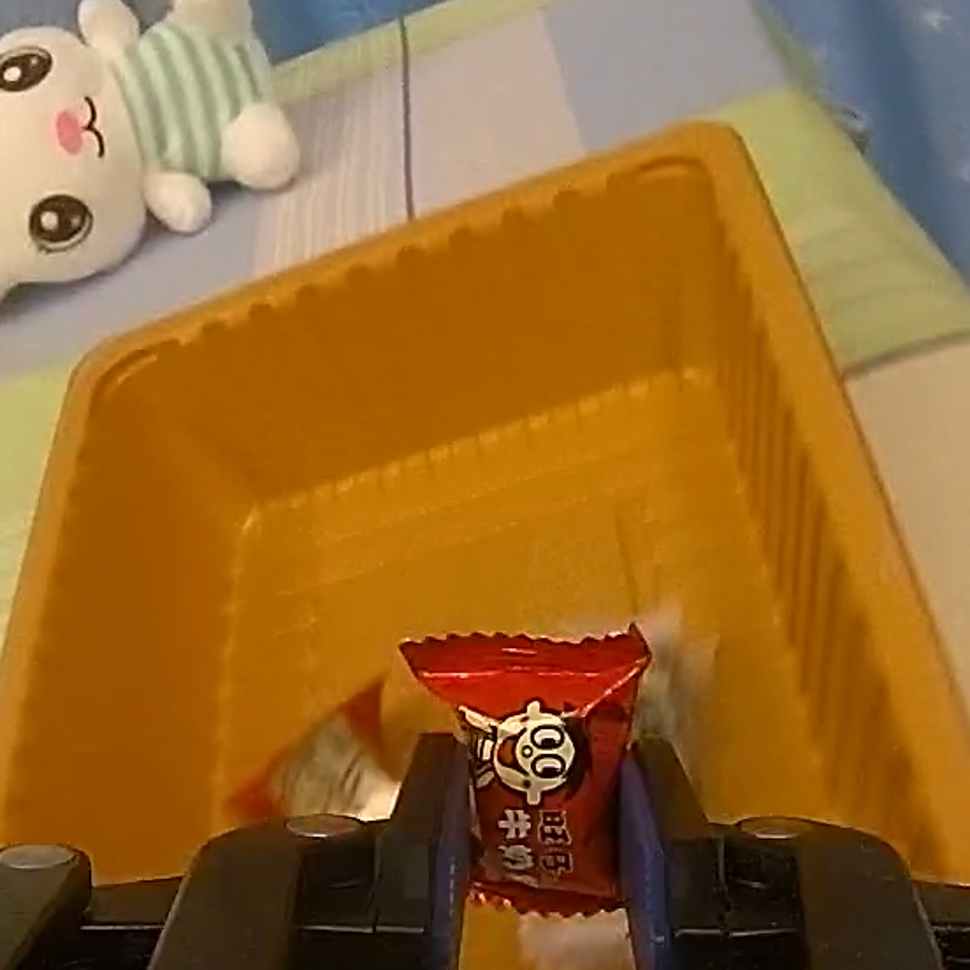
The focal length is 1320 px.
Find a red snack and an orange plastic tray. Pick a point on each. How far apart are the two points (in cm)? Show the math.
Red snack: pixel (540, 710), depth ≈ 14.1 cm
Orange plastic tray: pixel (559, 408), depth ≈ 40.2 cm
Difference in the image plane ≈ 4.2 cm
Depth difference = 40.2 − 14.1 = 26.1 cm
Straight-line distance = √(difference in the image plane² + depth difference²) = √(4.2² + 26.1²) = 26.4 cm
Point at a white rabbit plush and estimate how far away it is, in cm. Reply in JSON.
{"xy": [109, 123], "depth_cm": 56.4}
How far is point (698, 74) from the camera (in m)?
0.534
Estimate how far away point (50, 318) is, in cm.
58.5
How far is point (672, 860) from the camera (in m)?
0.101
